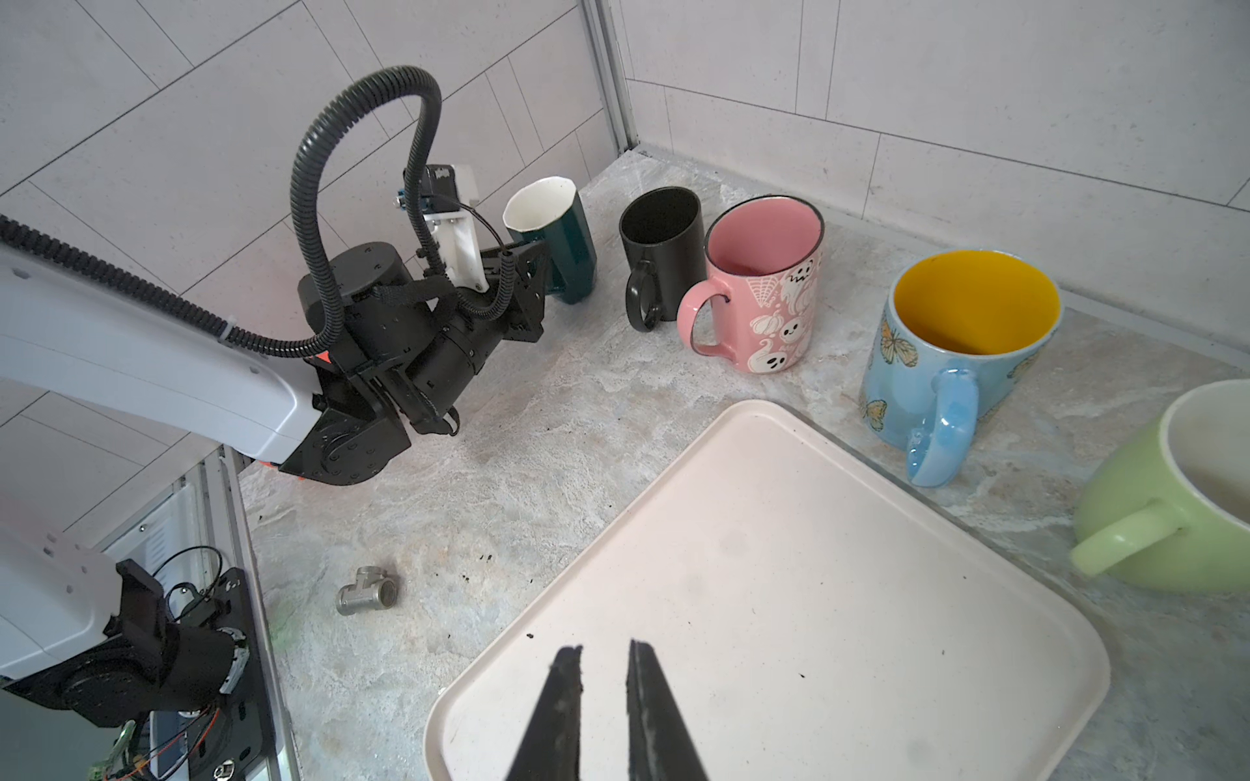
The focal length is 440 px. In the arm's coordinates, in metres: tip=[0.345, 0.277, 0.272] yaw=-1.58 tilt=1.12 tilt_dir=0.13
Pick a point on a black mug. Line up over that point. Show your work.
Black mug: at (661, 220)
Going straight down, the gripper lands at: (705, 733)
Offset right in the picture: about 0.024 m, after correcting for the viewing angle (in raw pixels, the point is left of the landing spot)
Offset up in the picture: about 0.417 m
Picture right, in the arm's axes = (cos(yaw), sin(yaw)) = (cos(-1.58), sin(-1.58)) = (-0.009, -1.000)
Picture up, in the arm's axes = (-sin(yaw), cos(yaw)) = (1.000, -0.009)
Move = offset right * picture right + offset up * picture up = 0.024 * (-0.009, -1.000) + 0.417 * (1.000, -0.009) = (0.417, -0.028) m
Goal = tip + move = (0.345, 0.277) + (0.417, -0.028) = (0.762, 0.249) m
Distance to move = sqrt(0.417^2 + (-0.028)^2) = 0.418 m
Lined up already (within 0.02 m)? 0.418 >= 0.02, so no
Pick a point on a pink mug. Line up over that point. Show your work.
Pink mug: at (762, 248)
Going straight down, the gripper lands at: (705, 733)
Offset right in the picture: about 0.105 m
Offset up in the picture: about 0.321 m
Picture right, in the arm's axes = (cos(yaw), sin(yaw)) = (cos(-1.58), sin(-1.58)) = (-0.009, -1.000)
Picture up, in the arm's axes = (-sin(yaw), cos(yaw)) = (1.000, -0.009)
Move = offset right * picture right + offset up * picture up = 0.105 * (-0.009, -1.000) + 0.321 * (1.000, -0.009) = (0.320, -0.108) m
Goal = tip + move = (0.345, 0.277) + (0.320, -0.108) = (0.665, 0.169) m
Distance to move = sqrt(0.320^2 + (-0.108)^2) = 0.338 m
Lined up already (within 0.02 m)? 0.338 >= 0.02, so no
